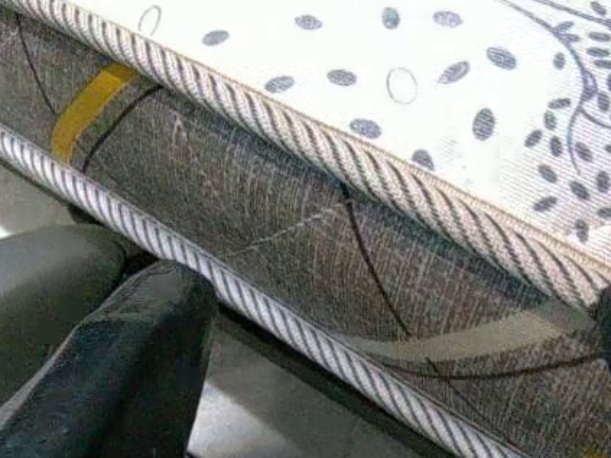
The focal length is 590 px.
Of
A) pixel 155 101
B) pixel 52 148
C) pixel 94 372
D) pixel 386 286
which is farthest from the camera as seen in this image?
pixel 52 148

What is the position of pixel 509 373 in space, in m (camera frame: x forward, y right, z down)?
(0.134, 0.049, 0.035)

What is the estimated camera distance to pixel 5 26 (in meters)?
0.223

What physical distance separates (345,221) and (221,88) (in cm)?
4.7

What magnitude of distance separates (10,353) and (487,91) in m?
0.219

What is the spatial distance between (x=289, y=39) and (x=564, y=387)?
0.370 ft

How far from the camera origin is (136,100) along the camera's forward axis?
189mm

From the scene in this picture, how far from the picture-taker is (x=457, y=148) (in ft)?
0.446

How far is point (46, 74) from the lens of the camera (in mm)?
218

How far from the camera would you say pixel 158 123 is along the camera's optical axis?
0.185 meters

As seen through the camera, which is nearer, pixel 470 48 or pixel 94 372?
pixel 94 372

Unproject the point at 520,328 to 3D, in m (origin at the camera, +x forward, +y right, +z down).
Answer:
(0.127, 0.048, 0.022)

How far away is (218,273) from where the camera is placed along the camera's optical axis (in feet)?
0.708

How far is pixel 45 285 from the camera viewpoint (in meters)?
0.279

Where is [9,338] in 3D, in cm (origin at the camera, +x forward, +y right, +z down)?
(25.5, -12.2, 4.6)

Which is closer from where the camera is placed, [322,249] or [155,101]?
[322,249]

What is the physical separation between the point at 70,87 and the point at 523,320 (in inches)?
6.62

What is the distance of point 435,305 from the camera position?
139 mm

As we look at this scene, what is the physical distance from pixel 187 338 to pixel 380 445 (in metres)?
0.516

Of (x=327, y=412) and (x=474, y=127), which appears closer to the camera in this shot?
(x=474, y=127)

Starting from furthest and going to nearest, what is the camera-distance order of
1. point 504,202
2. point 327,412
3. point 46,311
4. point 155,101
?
point 327,412
point 46,311
point 155,101
point 504,202

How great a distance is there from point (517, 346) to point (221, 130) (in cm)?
9.8

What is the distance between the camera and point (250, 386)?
2.037 ft
